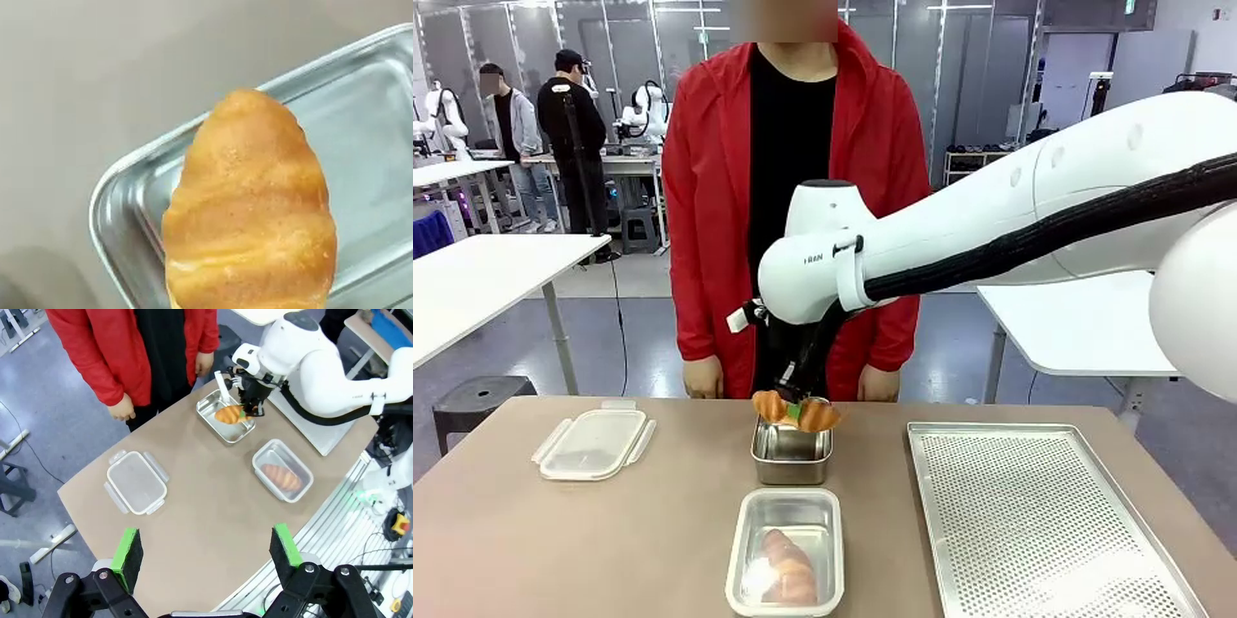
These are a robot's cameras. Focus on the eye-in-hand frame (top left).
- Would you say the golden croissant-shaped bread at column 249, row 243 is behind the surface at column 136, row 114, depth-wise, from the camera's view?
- no
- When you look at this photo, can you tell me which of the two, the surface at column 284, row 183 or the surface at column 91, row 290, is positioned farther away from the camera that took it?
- The surface at column 91, row 290 is the farther one.
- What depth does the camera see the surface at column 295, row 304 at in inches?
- Maybe 4.4 inches.
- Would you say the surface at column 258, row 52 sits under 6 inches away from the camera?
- no
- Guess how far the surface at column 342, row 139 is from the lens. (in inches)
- Close to 9.6 inches.
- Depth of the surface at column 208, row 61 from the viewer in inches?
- It's about 9.8 inches away.
